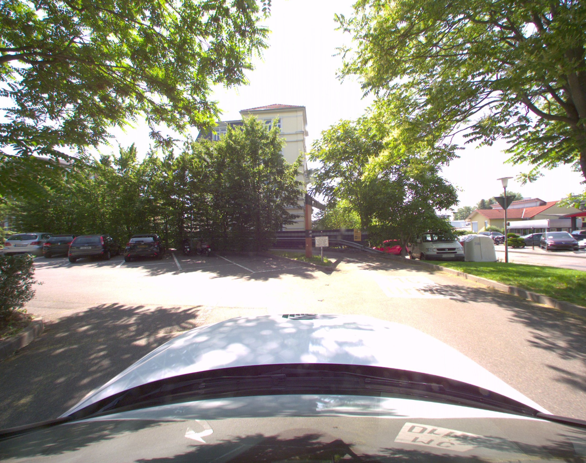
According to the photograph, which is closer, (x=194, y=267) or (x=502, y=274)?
(x=502, y=274)

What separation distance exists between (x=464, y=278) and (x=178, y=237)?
16967 mm

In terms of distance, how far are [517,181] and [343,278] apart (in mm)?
9554

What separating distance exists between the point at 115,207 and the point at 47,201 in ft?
55.9

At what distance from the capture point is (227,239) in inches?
595

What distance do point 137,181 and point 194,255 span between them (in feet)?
22.0

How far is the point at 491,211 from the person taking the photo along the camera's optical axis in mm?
48170

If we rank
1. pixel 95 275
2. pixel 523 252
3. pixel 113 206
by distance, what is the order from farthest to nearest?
pixel 523 252 > pixel 113 206 > pixel 95 275

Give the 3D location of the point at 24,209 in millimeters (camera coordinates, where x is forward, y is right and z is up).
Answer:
(16850, -20985, 1553)

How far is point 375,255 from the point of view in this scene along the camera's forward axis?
12.8m

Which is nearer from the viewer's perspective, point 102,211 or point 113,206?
point 102,211

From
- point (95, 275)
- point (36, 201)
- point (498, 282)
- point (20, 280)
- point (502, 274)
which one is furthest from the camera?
point (95, 275)

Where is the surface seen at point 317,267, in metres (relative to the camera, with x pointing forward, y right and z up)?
(9.21, 0.86, -1.55)

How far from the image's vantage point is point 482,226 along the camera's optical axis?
48741 mm

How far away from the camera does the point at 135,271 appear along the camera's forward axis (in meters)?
9.15

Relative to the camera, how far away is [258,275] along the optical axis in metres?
7.89

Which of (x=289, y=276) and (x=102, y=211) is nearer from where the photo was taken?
(x=289, y=276)

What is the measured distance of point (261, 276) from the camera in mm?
7860

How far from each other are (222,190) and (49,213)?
15189 mm

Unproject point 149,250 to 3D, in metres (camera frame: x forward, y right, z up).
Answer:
(12.01, -8.07, -1.10)

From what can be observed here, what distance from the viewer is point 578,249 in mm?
19438

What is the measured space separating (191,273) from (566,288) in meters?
10.8

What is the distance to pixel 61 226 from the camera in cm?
1753
